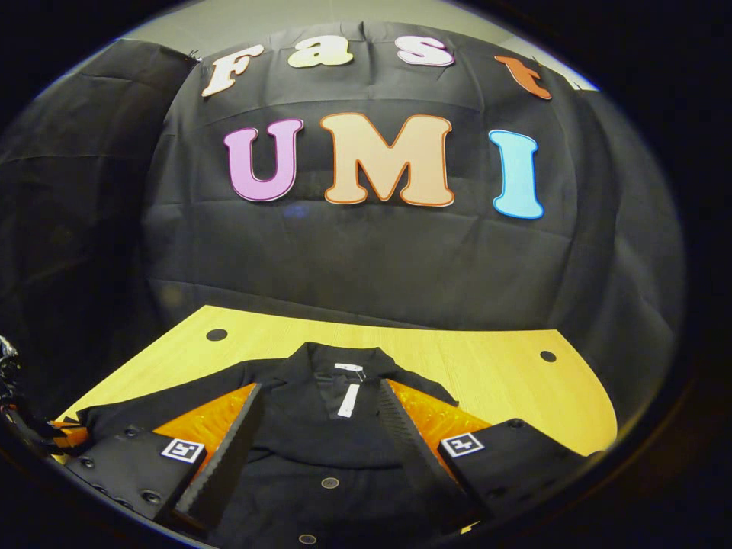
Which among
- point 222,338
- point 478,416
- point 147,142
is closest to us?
point 478,416

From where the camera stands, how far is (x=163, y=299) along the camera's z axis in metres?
0.904

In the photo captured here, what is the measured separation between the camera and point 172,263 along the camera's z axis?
2.761 feet

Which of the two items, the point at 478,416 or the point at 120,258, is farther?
the point at 120,258

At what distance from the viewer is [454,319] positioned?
2.413ft

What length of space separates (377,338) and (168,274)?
944mm

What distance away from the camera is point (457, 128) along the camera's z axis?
0.574 metres

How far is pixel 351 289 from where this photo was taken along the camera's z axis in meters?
0.775

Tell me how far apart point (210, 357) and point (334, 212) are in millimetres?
548

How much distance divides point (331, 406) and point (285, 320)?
1.112 feet

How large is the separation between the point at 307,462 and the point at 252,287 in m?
0.720

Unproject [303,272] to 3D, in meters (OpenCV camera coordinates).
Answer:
(-0.199, -0.010, 0.786)

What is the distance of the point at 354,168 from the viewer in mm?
659

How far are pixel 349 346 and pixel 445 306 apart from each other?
343 mm

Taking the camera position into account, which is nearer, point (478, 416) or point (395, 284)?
point (478, 416)

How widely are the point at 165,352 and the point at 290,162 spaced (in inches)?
26.95

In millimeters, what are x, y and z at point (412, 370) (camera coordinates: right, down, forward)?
(104, 218, 476)

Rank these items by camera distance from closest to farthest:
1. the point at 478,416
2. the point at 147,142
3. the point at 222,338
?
the point at 478,416 → the point at 222,338 → the point at 147,142

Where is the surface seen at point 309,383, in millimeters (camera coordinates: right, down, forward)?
(-93, 218, 400)

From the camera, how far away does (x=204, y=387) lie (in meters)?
0.326

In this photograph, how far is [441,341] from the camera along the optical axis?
0.597m

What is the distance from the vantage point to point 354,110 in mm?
593

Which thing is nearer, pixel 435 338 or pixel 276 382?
pixel 276 382
